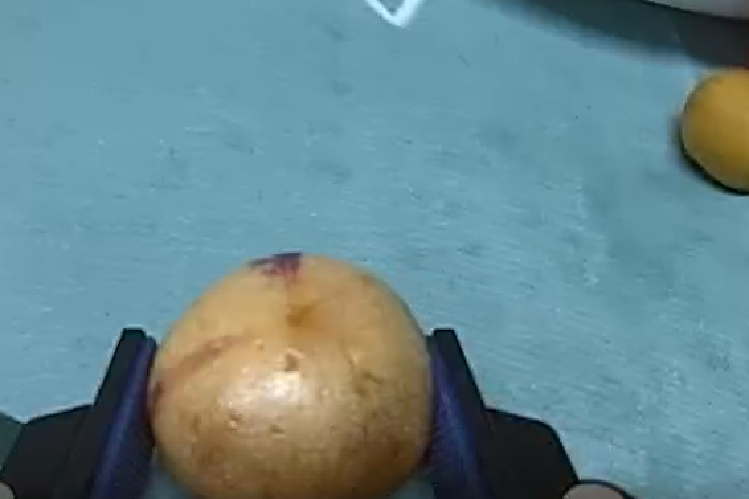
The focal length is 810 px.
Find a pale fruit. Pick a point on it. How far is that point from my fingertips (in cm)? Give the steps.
Where the fingertips would meet: at (281, 354), depth ≈ 13.1 cm
Pale fruit: at (293, 395), depth ≈ 9.7 cm
Forward = object depth - fingertip depth = 9.7 - 13.1 = -3.4 cm
Right of the fingertips ≈ 0.1 cm
Down from the fingertips ≈ -0.3 cm
Straight-line distance = sqrt(forward^2 + right^2 + down^2) = sqrt((-3.4)^2 + 0.1^2 + (-0.3)^2) = 3.4 cm
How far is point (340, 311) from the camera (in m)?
0.105
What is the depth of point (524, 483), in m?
0.085
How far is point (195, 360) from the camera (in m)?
0.104
